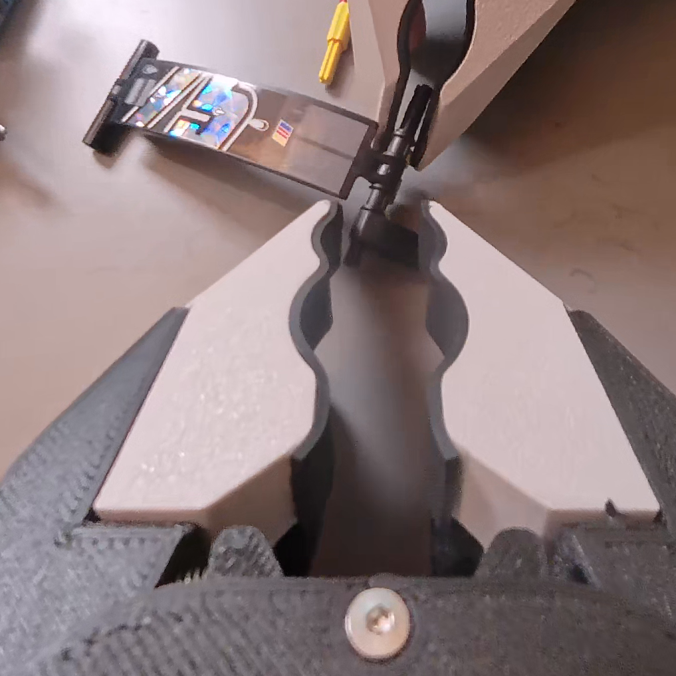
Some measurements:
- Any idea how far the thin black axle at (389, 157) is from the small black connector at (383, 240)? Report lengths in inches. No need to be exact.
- 1 inch
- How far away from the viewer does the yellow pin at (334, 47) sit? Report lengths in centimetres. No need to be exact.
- 17 centimetres
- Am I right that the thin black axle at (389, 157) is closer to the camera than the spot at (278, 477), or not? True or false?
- False
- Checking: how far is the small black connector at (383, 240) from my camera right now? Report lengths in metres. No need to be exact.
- 0.15 metres
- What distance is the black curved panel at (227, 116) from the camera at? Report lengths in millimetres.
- 147 millimetres
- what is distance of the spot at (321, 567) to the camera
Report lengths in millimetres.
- 146 millimetres
